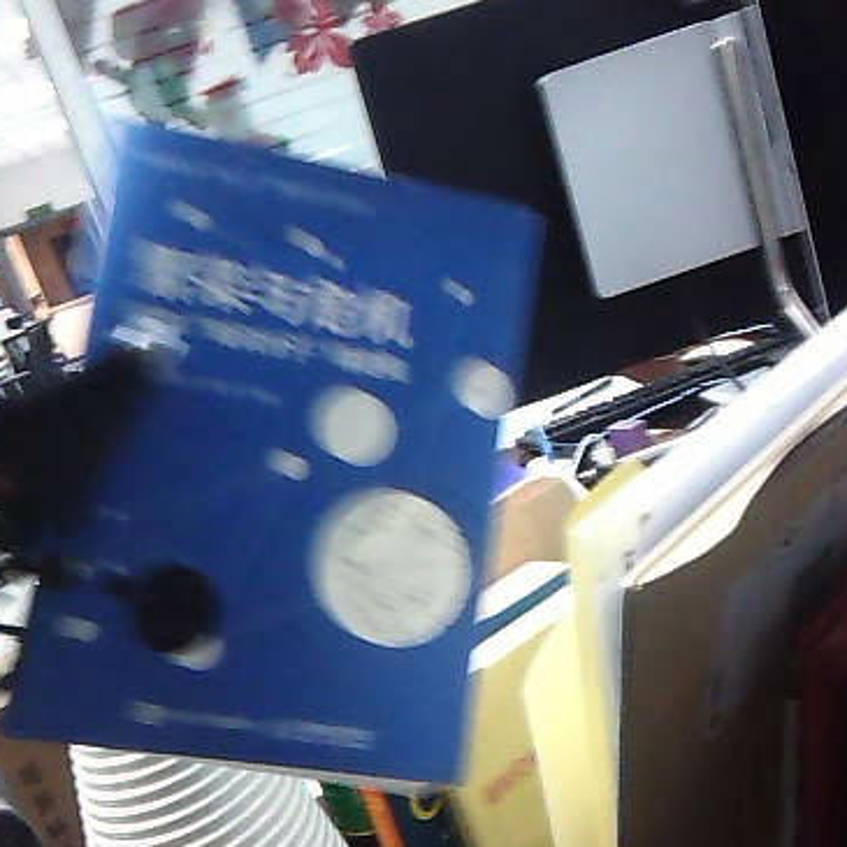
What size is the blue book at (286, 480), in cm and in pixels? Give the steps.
Actual span ~ 22.1 cm
Opposite edges: (231, 760), (348, 172)
Span in pixels = sqrt((348 - 231)**2 + (760 - 172)**2) = 600 px
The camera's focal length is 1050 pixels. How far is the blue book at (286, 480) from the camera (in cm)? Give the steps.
Distance = focal length * actual span / span in pixels = 1050 * 22.1 / 600 = 38.7 cm
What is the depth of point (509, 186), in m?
1.103
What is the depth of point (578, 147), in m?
1.082
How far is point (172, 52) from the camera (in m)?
2.739
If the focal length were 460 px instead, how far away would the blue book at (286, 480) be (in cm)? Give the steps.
Distance = focal length * actual span / span in pixels = 460 * 22.1 / 600 = 16.9 cm
